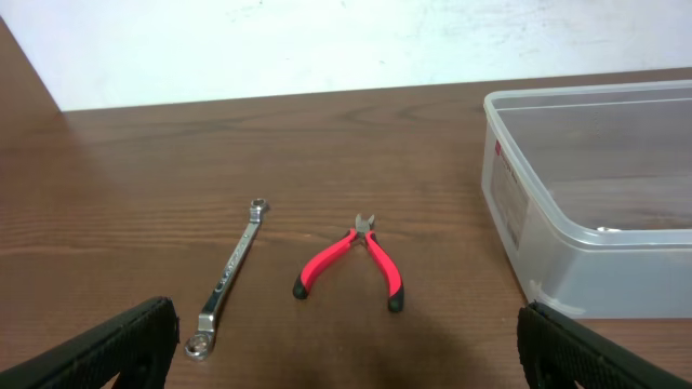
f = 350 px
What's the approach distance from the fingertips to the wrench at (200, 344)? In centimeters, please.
The wrench at (200, 344): 11.0 cm.

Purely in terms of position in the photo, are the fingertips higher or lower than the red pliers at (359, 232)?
In the photo, the fingertips appear lower than the red pliers at (359, 232).

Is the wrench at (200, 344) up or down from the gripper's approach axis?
For pointing at the wrench at (200, 344), the required vertical shift in the end effector's frame is down.

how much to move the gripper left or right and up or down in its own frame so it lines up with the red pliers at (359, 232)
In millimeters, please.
The gripper should go 11 mm right and 104 mm down.

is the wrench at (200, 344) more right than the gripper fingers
no

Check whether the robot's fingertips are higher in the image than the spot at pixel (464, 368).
Yes.

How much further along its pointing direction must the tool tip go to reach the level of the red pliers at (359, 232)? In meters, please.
0.209 m along the approach axis.

